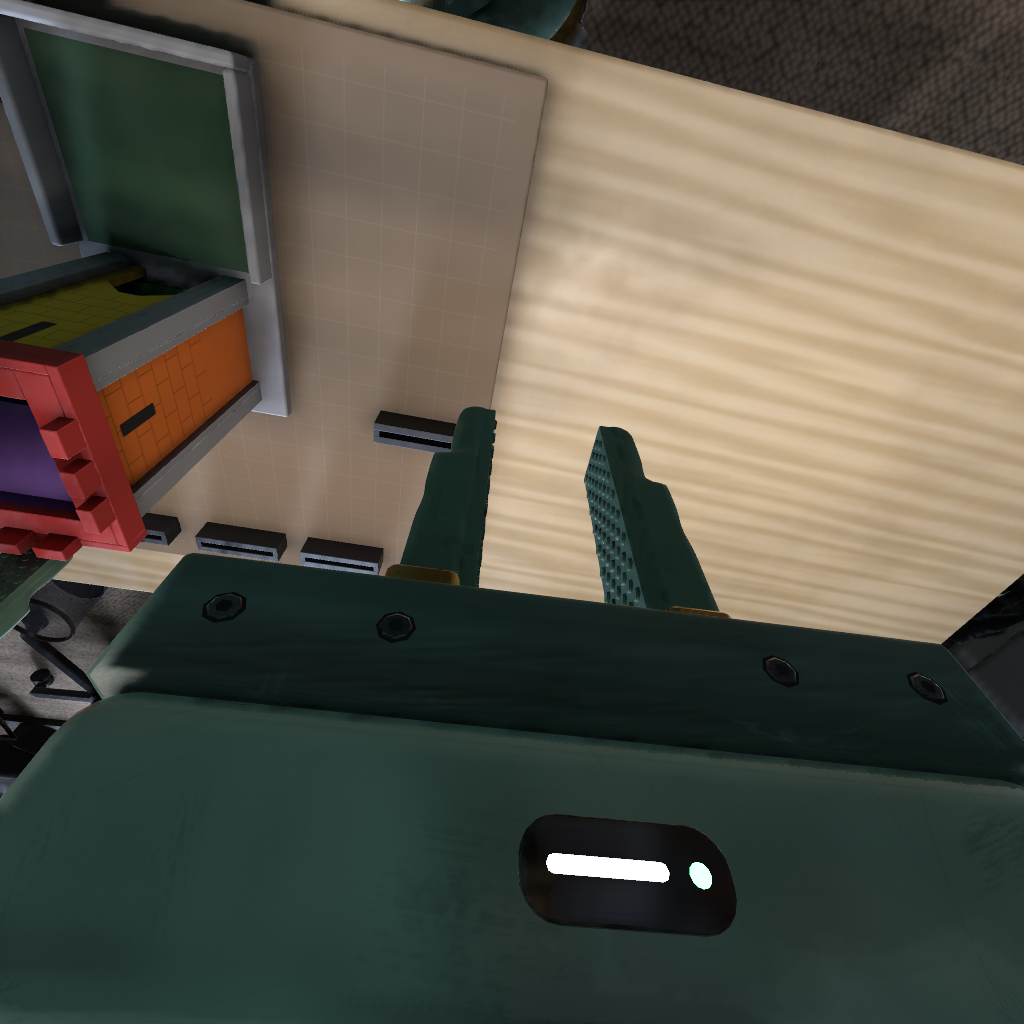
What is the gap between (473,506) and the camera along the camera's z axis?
0.341ft

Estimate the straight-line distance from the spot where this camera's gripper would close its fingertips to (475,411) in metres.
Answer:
0.025

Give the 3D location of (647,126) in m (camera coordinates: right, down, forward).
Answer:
(0.073, -0.207, 0.258)

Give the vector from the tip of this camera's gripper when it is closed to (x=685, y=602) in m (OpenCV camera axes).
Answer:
(0.023, 0.038, -0.062)

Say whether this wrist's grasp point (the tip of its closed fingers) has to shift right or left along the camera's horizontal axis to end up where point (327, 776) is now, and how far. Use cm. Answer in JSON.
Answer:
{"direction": "left", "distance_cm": 2.7}

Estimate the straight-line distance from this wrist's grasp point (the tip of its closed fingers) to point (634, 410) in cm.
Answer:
22.9

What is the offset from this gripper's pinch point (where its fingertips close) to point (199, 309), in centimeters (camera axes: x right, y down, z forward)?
(-16.9, -8.2, 9.4)

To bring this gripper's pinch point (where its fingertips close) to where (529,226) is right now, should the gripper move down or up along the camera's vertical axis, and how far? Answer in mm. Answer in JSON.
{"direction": "up", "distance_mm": 150}

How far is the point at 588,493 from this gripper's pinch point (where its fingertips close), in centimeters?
2.1

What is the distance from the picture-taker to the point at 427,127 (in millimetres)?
250

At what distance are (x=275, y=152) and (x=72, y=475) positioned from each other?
19.9 centimetres

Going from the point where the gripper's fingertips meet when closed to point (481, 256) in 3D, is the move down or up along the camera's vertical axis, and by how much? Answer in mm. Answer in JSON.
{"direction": "up", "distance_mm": 131}

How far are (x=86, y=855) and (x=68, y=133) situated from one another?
14.10 inches

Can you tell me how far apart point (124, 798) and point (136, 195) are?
34.0 cm

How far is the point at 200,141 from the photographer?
0.246 metres

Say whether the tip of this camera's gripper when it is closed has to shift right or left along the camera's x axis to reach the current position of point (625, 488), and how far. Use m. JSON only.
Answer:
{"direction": "right", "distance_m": 0.019}

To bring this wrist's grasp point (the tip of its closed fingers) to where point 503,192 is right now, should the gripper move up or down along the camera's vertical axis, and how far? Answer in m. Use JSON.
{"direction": "up", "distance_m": 0.157}

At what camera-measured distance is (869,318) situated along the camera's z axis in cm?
31.5

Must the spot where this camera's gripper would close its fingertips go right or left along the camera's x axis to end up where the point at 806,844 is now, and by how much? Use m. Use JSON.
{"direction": "right", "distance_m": 0.019}

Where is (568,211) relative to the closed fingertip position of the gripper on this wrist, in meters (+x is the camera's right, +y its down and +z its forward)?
(0.024, -0.155, 0.131)
